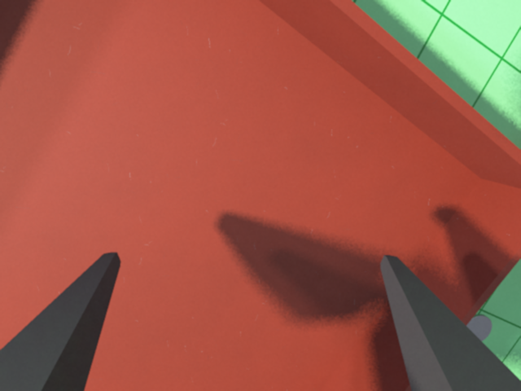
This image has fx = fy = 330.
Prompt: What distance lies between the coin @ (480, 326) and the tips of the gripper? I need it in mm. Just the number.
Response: 164

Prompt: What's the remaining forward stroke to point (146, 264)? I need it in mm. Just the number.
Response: 22

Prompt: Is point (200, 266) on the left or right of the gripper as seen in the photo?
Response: left

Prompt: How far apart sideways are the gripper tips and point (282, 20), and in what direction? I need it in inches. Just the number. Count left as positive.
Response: -0.5

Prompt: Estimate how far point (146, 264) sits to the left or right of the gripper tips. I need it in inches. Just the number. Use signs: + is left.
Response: +1.9

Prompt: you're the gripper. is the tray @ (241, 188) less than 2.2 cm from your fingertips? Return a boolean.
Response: false

